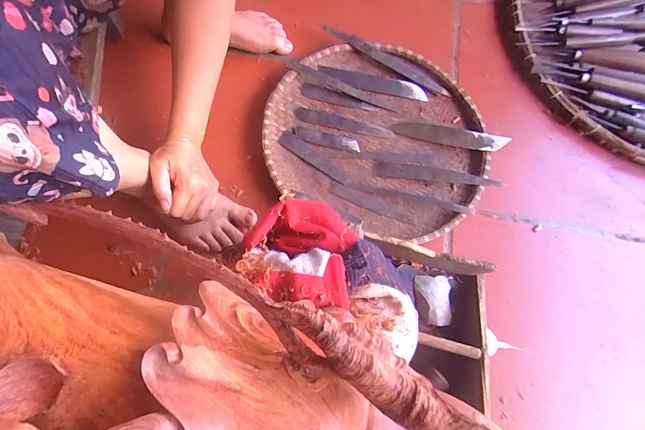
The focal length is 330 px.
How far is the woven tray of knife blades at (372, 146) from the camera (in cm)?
52.1
